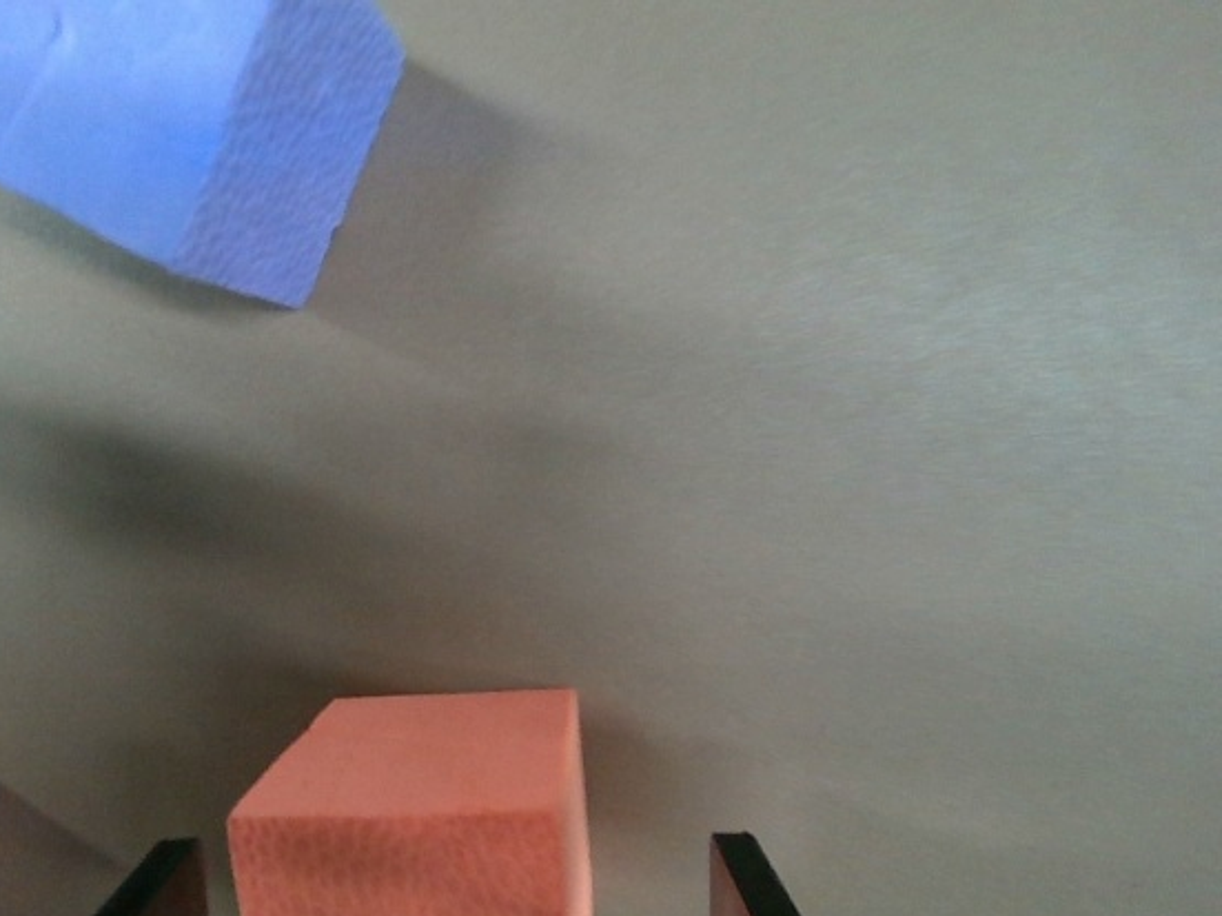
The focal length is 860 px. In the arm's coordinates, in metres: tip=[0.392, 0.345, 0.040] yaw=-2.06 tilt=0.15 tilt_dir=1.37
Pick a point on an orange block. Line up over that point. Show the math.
Orange block: pixel (411, 863)
Where the gripper would land: (461, 848)
Offset right in the image ≈ -0.004 m
Offset up in the image ≈ 0.009 m
Image right, in the arm's axes = (cos(yaw), sin(yaw)) = (cos(-2.06), sin(-2.06)) = (-0.470, -0.883)
Image up, in the arm's axes = (-sin(yaw), cos(yaw)) = (0.883, -0.470)
Move = offset right * image right + offset up * image up = -0.004 * (-0.470, -0.883) + 0.009 * (0.883, -0.470) = (0.010, -0.001) m
Goal = tip + move = (0.392, 0.345) + (0.010, -0.001) = (0.402, 0.344) m
Distance to move = sqrt(0.010^2 + (-0.001)^2) = 0.010 m
Already lined up (within 0.02 m)? 0.010 < 0.02, so yes
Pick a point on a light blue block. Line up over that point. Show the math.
Light blue block: pixel (198, 131)
Where the gripper would land: (461, 848)
Offset right in the image ≈ -0.034 m
Offset up in the image ≈ 0.126 m
Image right, in the arm's axes = (cos(yaw), sin(yaw)) = (cos(-2.06), sin(-2.06)) = (-0.470, -0.883)
Image up, in the arm's axes = (-sin(yaw), cos(yaw)) = (0.883, -0.470)
Move = offset right * image right + offset up * image up = -0.034 * (-0.470, -0.883) + 0.126 * (0.883, -0.470) = (0.127, -0.029) m
Goal = tip + move = (0.392, 0.345) + (0.127, -0.029) = (0.519, 0.316) m
Distance to move = sqrt(0.127^2 + (-0.029)^2) = 0.130 m
Already lined up (within 0.02 m)? 0.130 >= 0.02, so no
